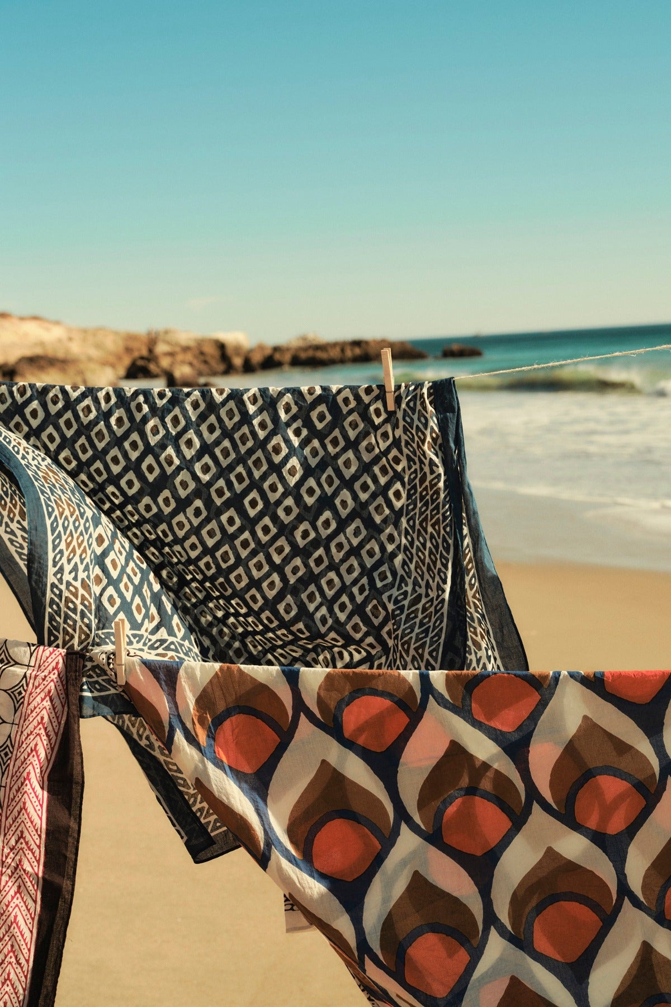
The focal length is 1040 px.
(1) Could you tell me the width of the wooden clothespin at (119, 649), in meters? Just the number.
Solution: 0.011
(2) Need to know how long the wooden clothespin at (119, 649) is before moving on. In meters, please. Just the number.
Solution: 0.072
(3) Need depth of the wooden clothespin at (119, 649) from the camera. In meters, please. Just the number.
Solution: 1.078
